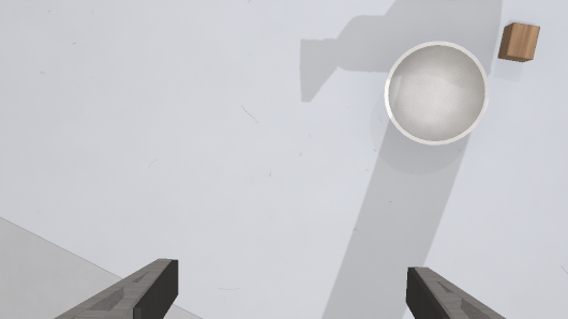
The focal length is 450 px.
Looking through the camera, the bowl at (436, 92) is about 365 mm away.
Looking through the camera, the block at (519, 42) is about 343 mm away.
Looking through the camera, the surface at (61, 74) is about 389 mm away.
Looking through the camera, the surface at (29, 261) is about 1298 mm away.
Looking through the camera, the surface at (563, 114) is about 363 mm away.
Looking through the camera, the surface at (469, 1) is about 361 mm away.
